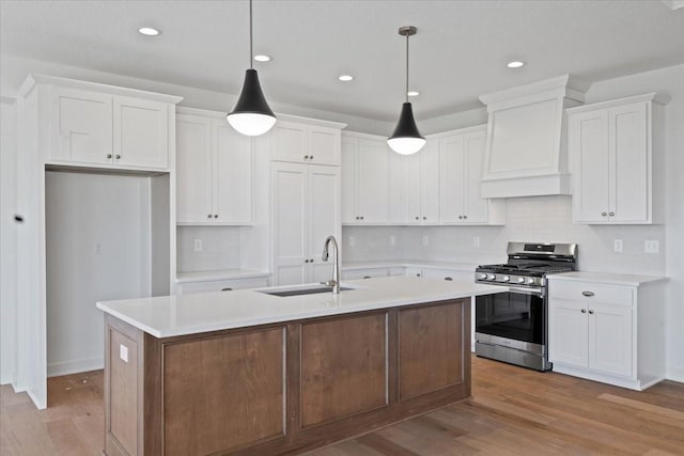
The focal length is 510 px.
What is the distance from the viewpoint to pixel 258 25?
345cm

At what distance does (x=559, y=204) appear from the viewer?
16.7 ft

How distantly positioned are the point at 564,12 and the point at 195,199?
10.8 ft

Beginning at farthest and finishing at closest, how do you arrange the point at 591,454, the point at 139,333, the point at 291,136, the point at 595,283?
the point at 291,136 > the point at 595,283 > the point at 591,454 > the point at 139,333

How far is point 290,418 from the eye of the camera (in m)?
2.89

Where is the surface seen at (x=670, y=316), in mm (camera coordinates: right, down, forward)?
(2806, 757, 4387)

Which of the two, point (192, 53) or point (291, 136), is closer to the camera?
point (192, 53)

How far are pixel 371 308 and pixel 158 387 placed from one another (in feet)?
4.02

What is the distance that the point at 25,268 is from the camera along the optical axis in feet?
13.4

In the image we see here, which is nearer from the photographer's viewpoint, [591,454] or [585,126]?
[591,454]

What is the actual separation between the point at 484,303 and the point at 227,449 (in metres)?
3.26

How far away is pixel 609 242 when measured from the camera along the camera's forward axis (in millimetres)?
4715

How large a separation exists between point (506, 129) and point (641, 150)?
126 cm

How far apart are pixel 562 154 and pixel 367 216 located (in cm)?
227

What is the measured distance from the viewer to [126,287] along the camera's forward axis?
4902 mm

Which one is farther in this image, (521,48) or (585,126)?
(585,126)

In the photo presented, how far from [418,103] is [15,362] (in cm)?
456

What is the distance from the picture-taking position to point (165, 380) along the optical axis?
8.08 ft

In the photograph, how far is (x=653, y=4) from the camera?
10.3ft

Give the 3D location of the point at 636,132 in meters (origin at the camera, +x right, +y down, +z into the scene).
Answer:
(2.46, -0.79, 4.29)

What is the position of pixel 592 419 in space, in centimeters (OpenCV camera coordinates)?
(170, 130, 349)

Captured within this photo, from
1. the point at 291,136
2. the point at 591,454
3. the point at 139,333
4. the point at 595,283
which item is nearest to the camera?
the point at 139,333

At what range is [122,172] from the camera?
14.7 feet
